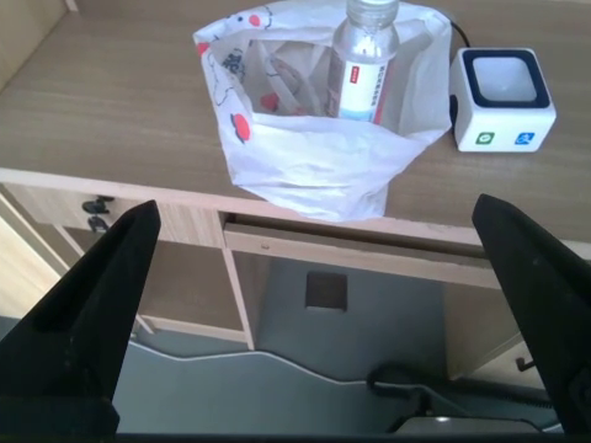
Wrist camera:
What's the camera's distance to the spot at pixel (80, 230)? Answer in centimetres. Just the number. 64.9
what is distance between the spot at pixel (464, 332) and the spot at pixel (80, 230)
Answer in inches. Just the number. 33.9
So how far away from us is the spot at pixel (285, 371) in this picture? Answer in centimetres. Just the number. 102.1
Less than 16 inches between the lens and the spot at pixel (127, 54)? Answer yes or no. No.
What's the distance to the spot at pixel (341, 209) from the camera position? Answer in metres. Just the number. 0.407
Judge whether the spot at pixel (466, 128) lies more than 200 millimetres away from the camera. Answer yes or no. Yes.
